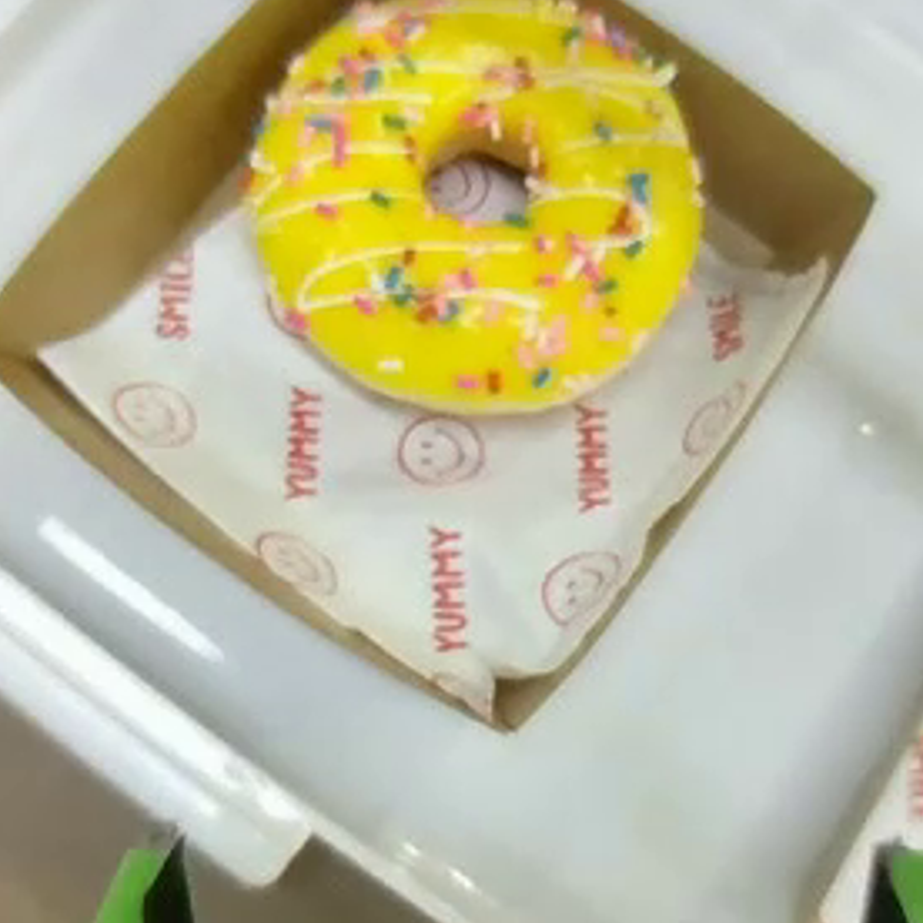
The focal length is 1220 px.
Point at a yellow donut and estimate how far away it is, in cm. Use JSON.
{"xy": [453, 316], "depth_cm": 22.4}
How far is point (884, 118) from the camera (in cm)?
27.6
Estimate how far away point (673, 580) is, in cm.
24.5
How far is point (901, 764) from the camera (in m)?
0.233
